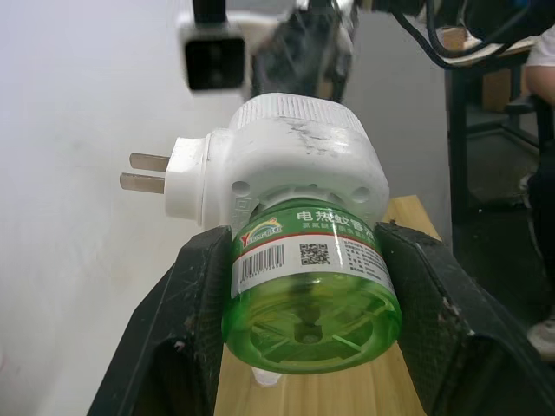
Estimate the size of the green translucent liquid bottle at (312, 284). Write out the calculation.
Actual size ≈ 4.3 cm
Edges: (312, 200), (312, 373)
Apparent size = 373 − 200 = 173 px
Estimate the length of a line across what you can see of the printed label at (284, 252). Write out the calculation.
Actual size ≈ 3.4 cm
Edges: (233, 253), (379, 251)
Apparent size = √((379 − 233)² + (253 − 251)²) = 146 px
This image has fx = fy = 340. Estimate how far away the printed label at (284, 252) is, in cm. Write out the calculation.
Distance = focal length × actual size ÷ apparent size = 340 × 3.4 ÷ 146 = 7.9 cm
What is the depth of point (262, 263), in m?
0.074
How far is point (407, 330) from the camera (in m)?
0.076
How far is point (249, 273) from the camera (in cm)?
7.4
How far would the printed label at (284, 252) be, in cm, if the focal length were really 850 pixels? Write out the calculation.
Distance = focal length × actual size ÷ apparent size = 850 × 3.4 ÷ 146 = 19.8 cm
